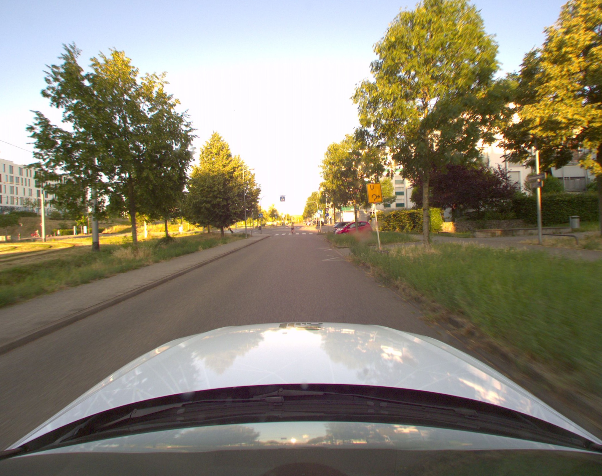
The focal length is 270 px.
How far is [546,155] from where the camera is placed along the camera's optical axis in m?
12.4

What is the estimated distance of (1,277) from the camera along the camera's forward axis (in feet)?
26.3

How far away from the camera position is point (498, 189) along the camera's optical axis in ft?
69.2

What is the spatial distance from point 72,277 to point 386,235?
16446mm

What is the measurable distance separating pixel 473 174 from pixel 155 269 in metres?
22.7

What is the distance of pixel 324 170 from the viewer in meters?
20.3

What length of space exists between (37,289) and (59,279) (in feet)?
3.97

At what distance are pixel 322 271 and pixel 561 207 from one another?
24.0m

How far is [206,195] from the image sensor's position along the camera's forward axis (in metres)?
26.6

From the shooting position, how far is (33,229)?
6961cm

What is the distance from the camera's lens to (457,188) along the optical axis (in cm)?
2096

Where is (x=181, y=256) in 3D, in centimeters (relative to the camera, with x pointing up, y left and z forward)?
(-83, 574, 1280)

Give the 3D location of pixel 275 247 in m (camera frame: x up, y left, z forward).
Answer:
(-0.55, 1.64, 17.08)

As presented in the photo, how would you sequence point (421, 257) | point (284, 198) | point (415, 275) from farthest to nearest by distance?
point (284, 198), point (421, 257), point (415, 275)

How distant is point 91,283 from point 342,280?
651 centimetres

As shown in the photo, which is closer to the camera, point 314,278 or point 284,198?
point 314,278

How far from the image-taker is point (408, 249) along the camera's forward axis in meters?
10.2

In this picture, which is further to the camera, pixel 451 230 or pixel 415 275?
pixel 451 230

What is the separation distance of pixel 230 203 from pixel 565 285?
2590cm

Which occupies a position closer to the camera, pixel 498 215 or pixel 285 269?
pixel 285 269

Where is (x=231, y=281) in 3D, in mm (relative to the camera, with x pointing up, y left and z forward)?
(-1132, 1851, 7172)

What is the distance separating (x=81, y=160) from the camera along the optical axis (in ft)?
28.8

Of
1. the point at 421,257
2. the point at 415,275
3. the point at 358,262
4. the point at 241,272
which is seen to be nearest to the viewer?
the point at 415,275
